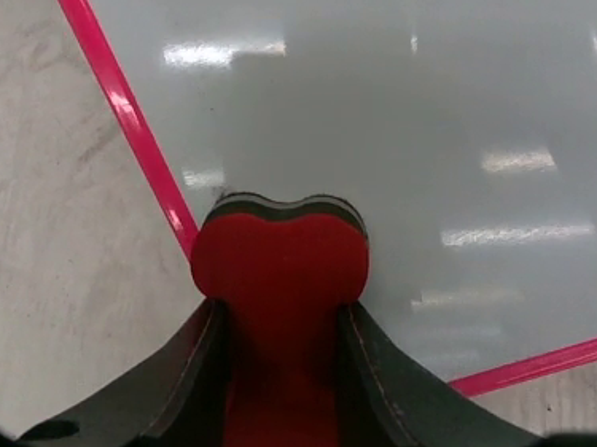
[INFO] distance from camera to the spot at pixel (x=565, y=400): 6.8 inches
[INFO] shallower of the spot at pixel (x=99, y=185) and the spot at pixel (x=524, y=147): The spot at pixel (x=524, y=147)
[INFO] Euclidean distance the spot at pixel (x=242, y=360) to the spot at pixel (x=484, y=137): 3.0 inches
[INFO] camera range to the spot at pixel (x=242, y=360): 5.8 inches
[INFO] depth reading for the spot at pixel (x=446, y=377): 5.8 inches
